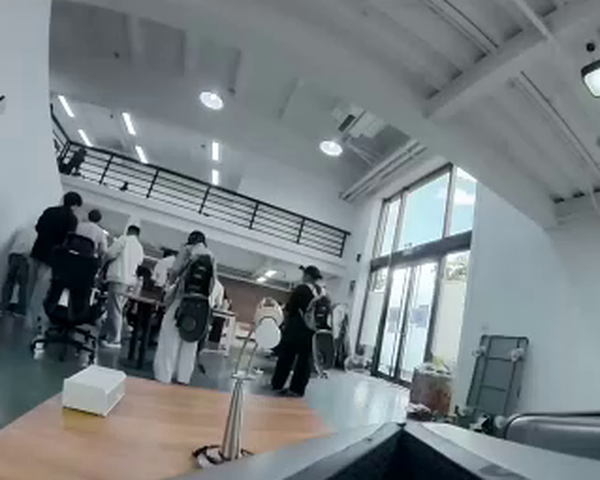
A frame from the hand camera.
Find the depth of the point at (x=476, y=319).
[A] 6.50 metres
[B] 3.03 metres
B

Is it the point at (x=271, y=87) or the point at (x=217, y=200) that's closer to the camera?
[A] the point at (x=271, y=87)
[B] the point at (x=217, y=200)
A

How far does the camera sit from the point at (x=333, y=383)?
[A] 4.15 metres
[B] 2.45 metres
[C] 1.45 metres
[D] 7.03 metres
A

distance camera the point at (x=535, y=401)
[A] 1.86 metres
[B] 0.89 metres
A

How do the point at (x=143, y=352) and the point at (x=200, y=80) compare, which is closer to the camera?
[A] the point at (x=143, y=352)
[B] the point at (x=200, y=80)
A

